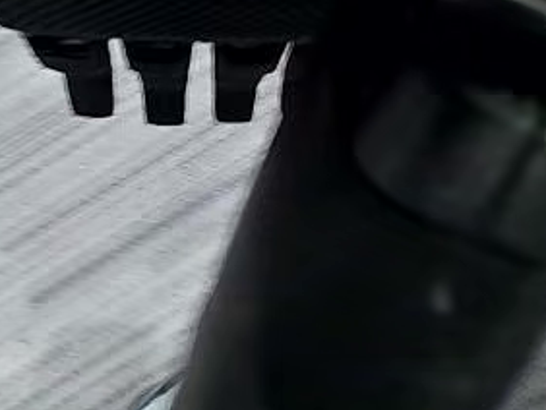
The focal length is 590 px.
Query: Tell me how far into the scene pixel x=202, y=341 sits, measured from the camera. In inches, please. Round it.
Result: 4 in
Query: which is nearer, pixel x=0, y=128 or pixel x=233, y=4
Result: pixel x=233, y=4
Query: Quick one: depth of pixel x=64, y=213, in inches? Round it.
Result: 26 in
Query: camera to pixel x=122, y=322 distance pls
In inches, please. Round it.
Result: 25 in
Query: If you measured from the camera, would pixel x=485, y=401 or pixel x=184, y=142 be closer?
Result: pixel x=485, y=401
Query: what's the real distance pixel x=122, y=322 to pixel x=0, y=128
In inches, please. Round it.
Result: 11 in
Query: What distance is there between pixel x=202, y=341 and pixel x=184, y=142, in inches? Round it.
Result: 24 in
